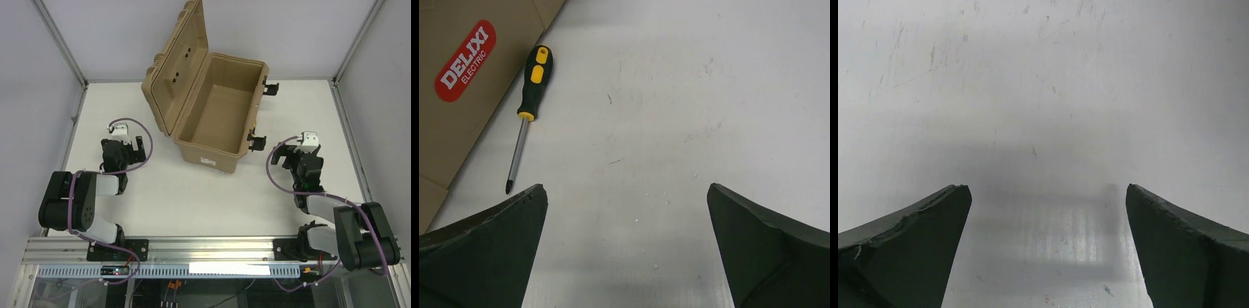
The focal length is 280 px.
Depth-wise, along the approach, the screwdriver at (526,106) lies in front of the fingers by 120 mm.
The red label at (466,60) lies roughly 175 mm from the fingertips.
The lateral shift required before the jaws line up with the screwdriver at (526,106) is 96 mm left.
